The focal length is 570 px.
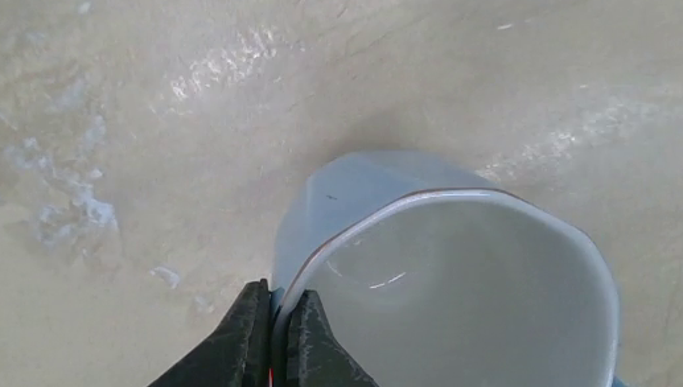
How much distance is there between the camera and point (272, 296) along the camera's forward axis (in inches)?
5.20

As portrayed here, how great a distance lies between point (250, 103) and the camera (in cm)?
24.0

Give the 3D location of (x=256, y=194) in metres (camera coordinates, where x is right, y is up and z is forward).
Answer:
(-0.038, -0.001, 0.253)

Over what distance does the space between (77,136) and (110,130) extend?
0.61 inches

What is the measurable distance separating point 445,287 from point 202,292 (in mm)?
124

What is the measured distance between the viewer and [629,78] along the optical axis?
9.34 inches

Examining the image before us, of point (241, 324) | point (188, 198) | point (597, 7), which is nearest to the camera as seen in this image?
point (241, 324)

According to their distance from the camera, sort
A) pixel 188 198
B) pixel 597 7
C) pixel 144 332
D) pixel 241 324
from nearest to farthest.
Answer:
pixel 241 324
pixel 597 7
pixel 188 198
pixel 144 332

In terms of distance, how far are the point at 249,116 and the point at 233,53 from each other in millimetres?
27

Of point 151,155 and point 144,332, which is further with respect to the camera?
point 144,332

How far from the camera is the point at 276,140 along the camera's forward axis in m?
0.245

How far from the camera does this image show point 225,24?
23.1 cm

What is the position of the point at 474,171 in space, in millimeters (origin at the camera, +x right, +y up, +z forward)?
(57, 10, 249)

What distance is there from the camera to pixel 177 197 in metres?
0.253

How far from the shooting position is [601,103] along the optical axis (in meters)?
0.240

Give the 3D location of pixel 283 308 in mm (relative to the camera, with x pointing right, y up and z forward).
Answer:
(-13, -25, 121)

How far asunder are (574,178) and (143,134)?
18.8cm

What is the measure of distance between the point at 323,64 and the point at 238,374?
0.170 metres

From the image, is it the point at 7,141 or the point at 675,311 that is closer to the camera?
the point at 7,141

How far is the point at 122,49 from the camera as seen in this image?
0.233 metres

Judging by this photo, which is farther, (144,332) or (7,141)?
(144,332)

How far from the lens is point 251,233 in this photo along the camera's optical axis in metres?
0.259

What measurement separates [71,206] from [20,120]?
0.044 meters
